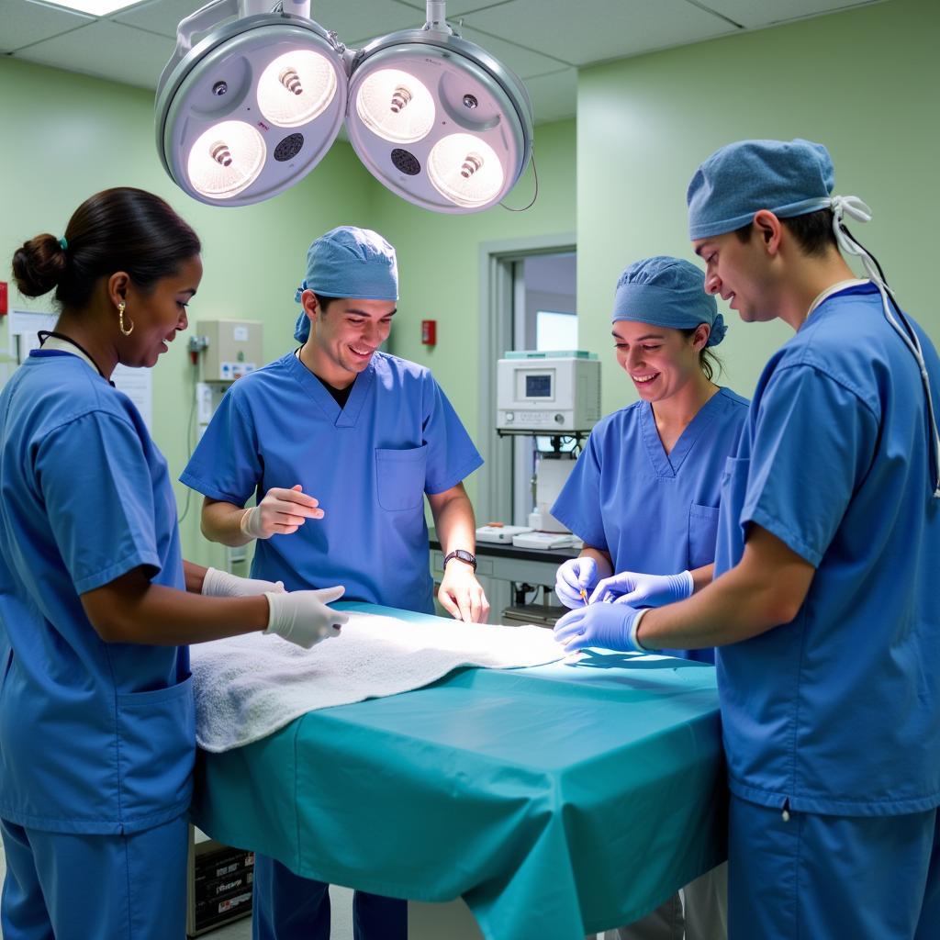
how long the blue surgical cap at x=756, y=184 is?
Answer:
0.23 m
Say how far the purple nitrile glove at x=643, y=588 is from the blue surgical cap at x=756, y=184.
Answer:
0.84 m
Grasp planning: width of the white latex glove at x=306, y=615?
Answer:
0.10 m
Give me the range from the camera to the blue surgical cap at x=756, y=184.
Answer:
2.44 m
